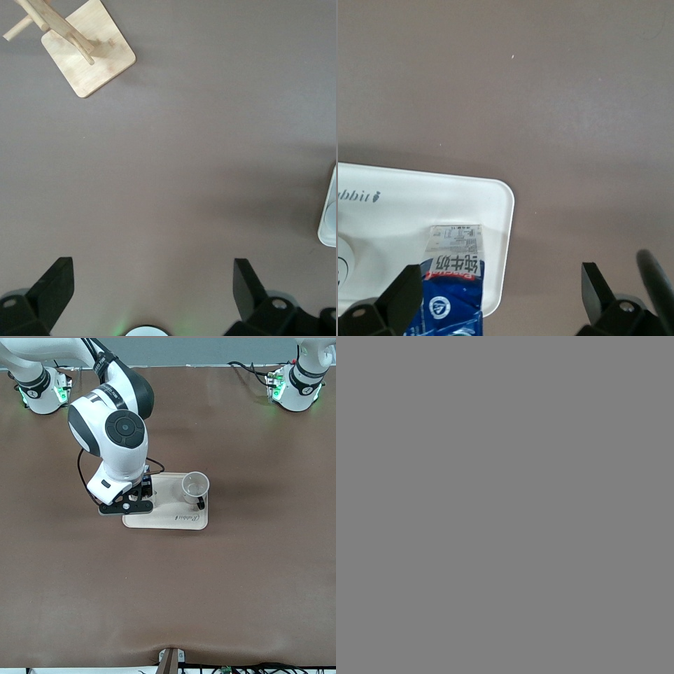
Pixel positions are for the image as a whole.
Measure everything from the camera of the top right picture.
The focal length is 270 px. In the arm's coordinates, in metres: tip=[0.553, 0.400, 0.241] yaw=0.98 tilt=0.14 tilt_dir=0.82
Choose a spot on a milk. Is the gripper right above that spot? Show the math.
Milk: pixel (453, 281)
Spot straight below the gripper: (488, 187)
Offset right in the image ≈ -0.038 m
Offset up in the image ≈ -0.056 m
Image right, in the arm's axes = (cos(yaw), sin(yaw)) = (cos(0.98), sin(0.98)) = (0.557, 0.830)
Image up, in the arm's axes = (-sin(yaw), cos(yaw)) = (-0.830, 0.557)
Move = offset right × image right + offset up × image up = -0.038 × (0.557, 0.830) + (-0.056) × (-0.830, 0.557) = (0.025, -0.063) m
Target = tip + move = (0.553, 0.400) + (0.025, -0.063) = (0.578, 0.337) m
Distance to move = √(0.025² + (-0.063)²) = 0.068 m
Lined up (within 0.02 m)? 0.068 ≥ 0.02, so no
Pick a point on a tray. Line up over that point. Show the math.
Tray: pixel (435, 197)
Spot straight below the gripper: (488, 187)
Offset right in the image ≈ -0.077 m
Offset up in the image ≈ -0.012 m
Image right, in the arm's axes = (cos(yaw), sin(yaw)) = (cos(0.98), sin(0.98)) = (0.557, 0.830)
Image up, in the arm's axes = (-sin(yaw), cos(yaw)) = (-0.830, 0.557)
Move = offset right × image right + offset up × image up = -0.077 × (0.557, 0.830) + (-0.012) × (-0.830, 0.557) = (-0.033, -0.071) m
Target = tip + move = (0.553, 0.400) + (-0.033, -0.071) = (0.520, 0.329) m
Distance to move = √((-0.033)² + (-0.071)²) = 0.078 m
Already lined up (within 0.02 m)? 0.078 ≥ 0.02, so no
